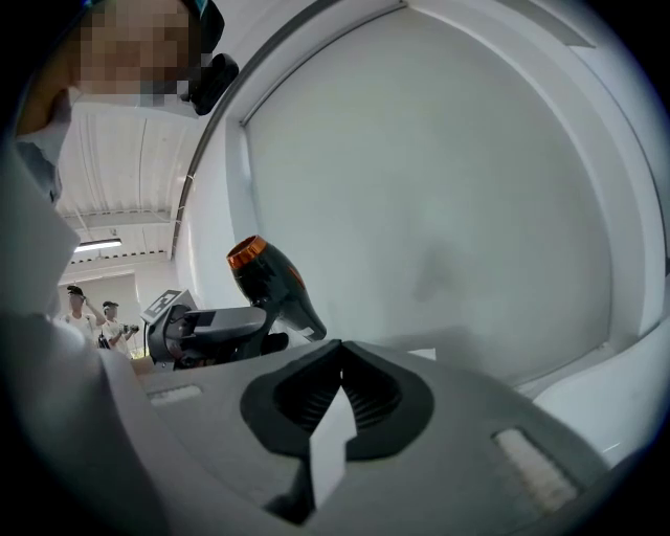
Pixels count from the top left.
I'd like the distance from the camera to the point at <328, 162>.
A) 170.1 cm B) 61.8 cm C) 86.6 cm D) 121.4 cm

B) 61.8 cm

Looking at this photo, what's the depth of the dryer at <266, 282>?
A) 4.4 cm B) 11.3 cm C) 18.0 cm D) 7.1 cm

C) 18.0 cm

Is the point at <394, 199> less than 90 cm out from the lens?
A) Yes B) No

A) Yes

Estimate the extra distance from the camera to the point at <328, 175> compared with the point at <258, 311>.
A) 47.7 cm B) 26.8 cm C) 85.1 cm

A) 47.7 cm

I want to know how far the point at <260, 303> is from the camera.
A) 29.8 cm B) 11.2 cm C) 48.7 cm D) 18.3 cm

D) 18.3 cm

